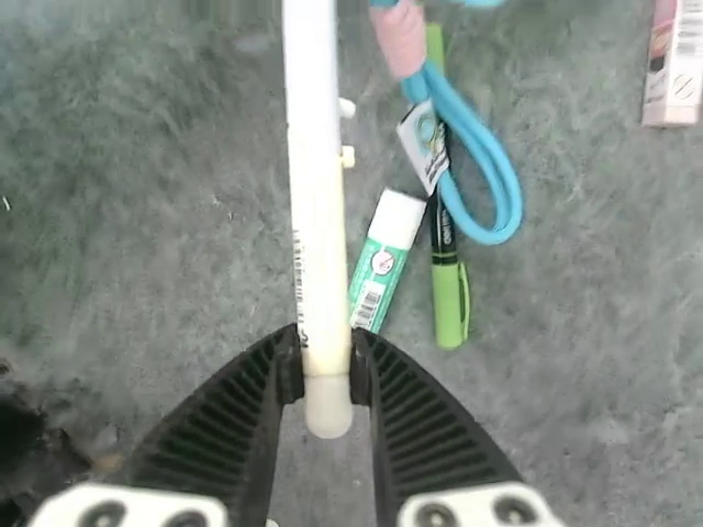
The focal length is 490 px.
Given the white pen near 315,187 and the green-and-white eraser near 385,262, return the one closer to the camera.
the white pen
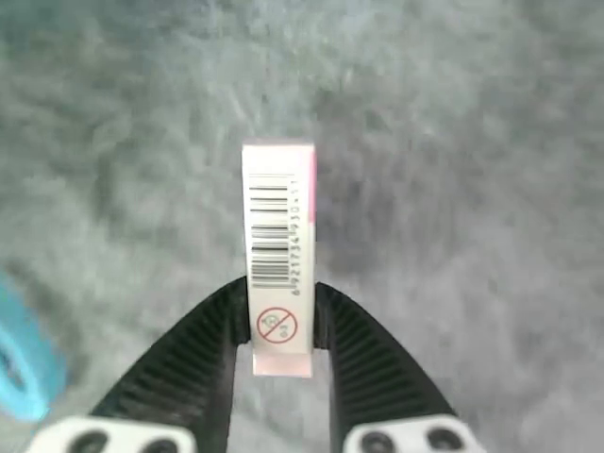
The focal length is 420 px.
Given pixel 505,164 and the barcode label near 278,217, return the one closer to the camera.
the barcode label near 278,217
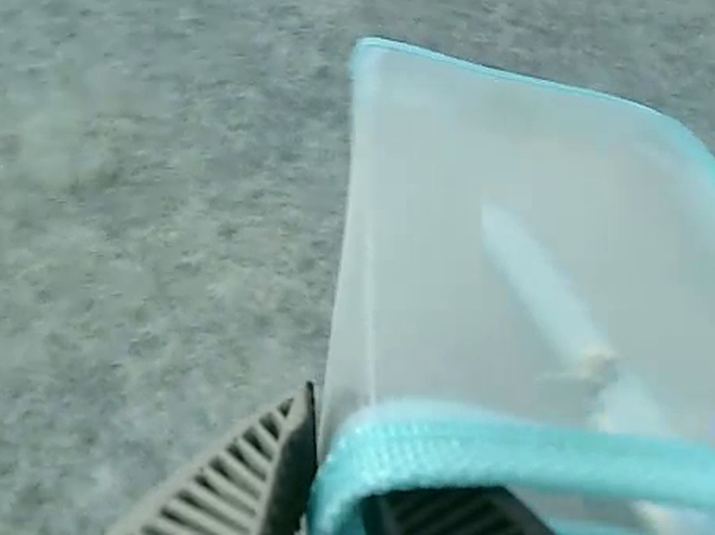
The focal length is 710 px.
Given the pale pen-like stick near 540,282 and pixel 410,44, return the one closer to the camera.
the pale pen-like stick near 540,282
